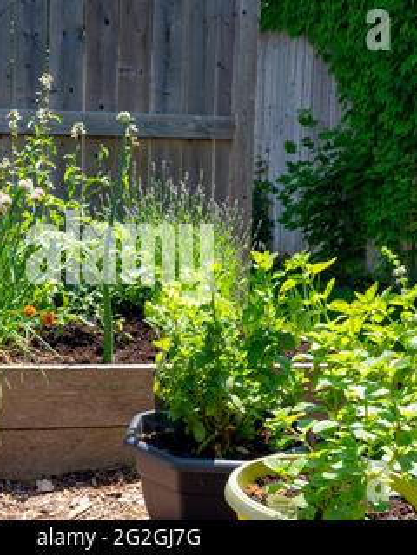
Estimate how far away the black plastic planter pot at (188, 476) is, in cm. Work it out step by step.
Edges: (133, 461), (243, 461)
Physical span ≈ 26.9 cm
Span in pixels = 243 - 133 = 110 px
Focal length ≈ 1010 px
Distance from the camera = focal length · physical span / span in pixels = 1010 · 26.9 / 110 = 247.0 cm
